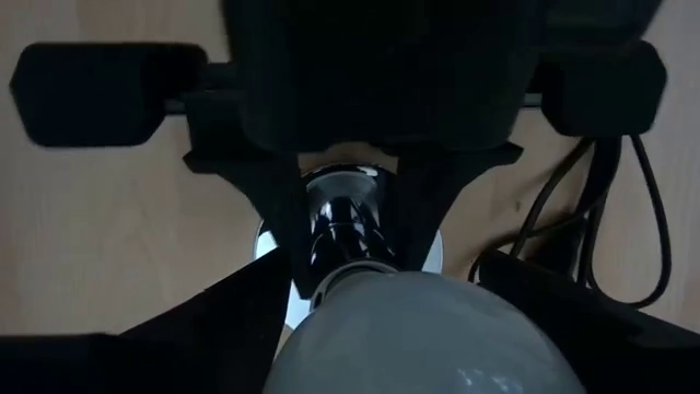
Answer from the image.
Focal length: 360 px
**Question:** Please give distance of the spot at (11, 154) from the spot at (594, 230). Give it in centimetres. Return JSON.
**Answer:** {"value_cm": 31.4}

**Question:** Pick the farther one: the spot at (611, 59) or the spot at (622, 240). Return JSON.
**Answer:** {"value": "spot at (622, 240)"}

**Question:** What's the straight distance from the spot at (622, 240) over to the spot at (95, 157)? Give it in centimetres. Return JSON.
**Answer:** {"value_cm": 29.7}

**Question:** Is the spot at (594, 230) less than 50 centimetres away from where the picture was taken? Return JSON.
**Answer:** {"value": true}

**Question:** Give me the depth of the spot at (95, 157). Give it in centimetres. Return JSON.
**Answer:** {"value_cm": 17.8}

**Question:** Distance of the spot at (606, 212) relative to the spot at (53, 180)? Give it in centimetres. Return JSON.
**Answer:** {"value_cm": 30.3}

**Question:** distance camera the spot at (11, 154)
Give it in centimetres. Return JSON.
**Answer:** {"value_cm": 17.5}

